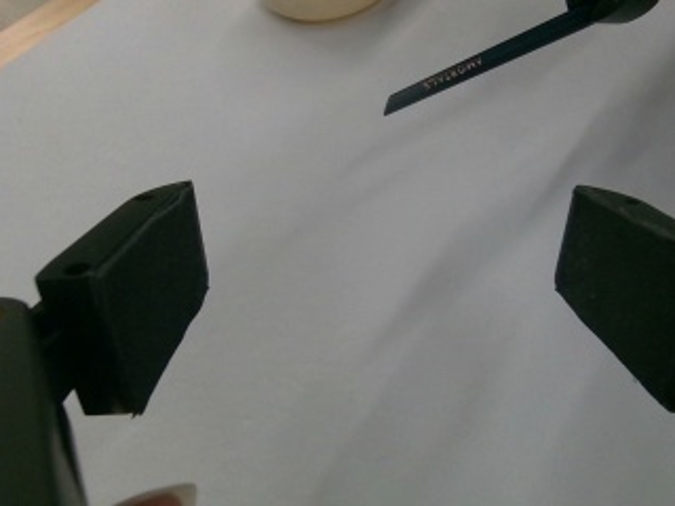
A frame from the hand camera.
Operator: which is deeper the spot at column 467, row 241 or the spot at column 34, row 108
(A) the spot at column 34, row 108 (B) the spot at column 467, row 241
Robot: A
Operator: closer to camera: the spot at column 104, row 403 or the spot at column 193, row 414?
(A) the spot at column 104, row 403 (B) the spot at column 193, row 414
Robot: A
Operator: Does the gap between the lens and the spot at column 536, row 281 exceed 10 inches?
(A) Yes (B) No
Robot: B
